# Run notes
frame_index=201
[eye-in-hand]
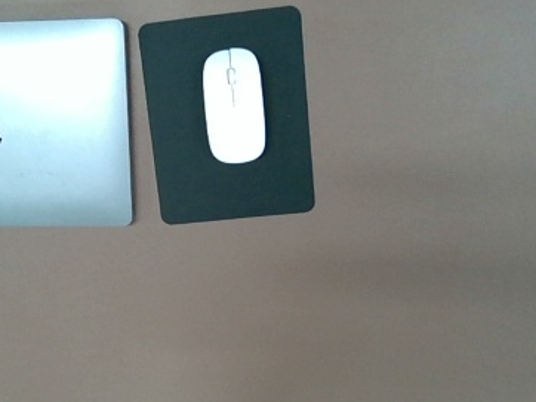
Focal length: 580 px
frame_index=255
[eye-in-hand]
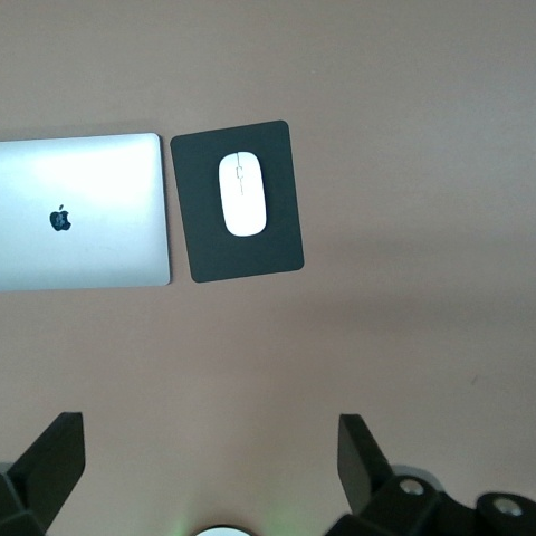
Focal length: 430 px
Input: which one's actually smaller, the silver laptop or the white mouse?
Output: white mouse
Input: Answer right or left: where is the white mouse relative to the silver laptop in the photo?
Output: right
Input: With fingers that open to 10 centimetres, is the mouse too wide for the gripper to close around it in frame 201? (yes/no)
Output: no
